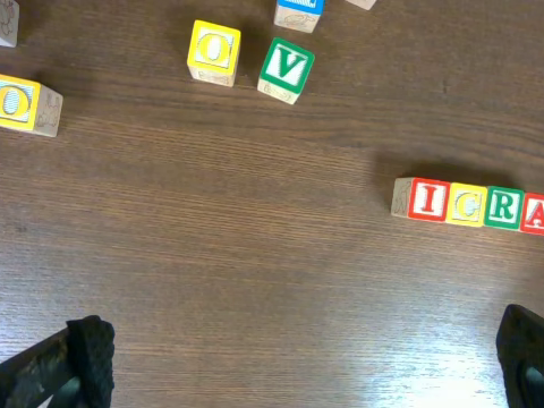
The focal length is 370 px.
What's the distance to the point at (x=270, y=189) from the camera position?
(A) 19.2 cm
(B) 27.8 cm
(B)
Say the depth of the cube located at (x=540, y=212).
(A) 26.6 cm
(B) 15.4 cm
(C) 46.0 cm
(A)
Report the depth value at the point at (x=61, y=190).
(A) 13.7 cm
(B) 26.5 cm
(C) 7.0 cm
(B)
